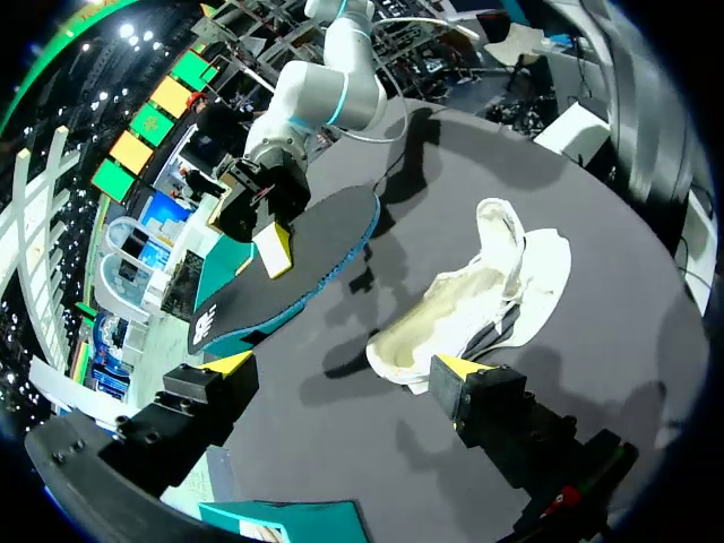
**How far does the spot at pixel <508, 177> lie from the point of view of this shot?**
348 millimeters.

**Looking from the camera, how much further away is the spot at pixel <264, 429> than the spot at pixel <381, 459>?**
142 millimeters.

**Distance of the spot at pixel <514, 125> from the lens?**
1133 millimeters.

